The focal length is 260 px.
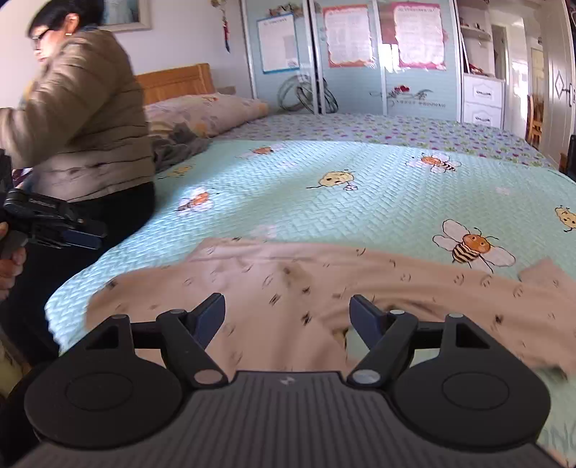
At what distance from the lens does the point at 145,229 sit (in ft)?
1.78

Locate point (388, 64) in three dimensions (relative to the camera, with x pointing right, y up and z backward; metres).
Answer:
(0.876, 1.483, -1.887)

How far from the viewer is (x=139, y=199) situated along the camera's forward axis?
0.59 metres

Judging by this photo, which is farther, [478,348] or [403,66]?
[403,66]

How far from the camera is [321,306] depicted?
290mm

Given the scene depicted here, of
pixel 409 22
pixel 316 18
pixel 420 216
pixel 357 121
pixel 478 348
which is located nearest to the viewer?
pixel 478 348

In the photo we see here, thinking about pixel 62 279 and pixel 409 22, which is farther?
pixel 409 22

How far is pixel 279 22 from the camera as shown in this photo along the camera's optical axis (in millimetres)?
2069

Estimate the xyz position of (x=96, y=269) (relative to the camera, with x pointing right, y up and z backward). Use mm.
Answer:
(-371, -68, -423)

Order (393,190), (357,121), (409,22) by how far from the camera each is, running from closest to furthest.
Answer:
(393,190) → (357,121) → (409,22)

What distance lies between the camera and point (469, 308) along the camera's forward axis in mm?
241

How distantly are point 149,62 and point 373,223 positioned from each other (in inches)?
79.56

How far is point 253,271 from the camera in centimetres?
33.7

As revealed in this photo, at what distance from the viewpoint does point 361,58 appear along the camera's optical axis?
1984mm

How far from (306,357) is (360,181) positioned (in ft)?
1.46

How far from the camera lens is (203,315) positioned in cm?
10.5

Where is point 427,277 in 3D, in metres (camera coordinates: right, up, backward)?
(0.170, -0.052, -0.298)

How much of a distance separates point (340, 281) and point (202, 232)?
0.926ft

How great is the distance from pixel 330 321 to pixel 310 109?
8.487 feet

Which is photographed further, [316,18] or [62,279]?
[316,18]

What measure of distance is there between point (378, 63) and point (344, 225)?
2.23 m

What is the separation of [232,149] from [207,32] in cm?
177.1

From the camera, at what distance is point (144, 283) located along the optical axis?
323 millimetres
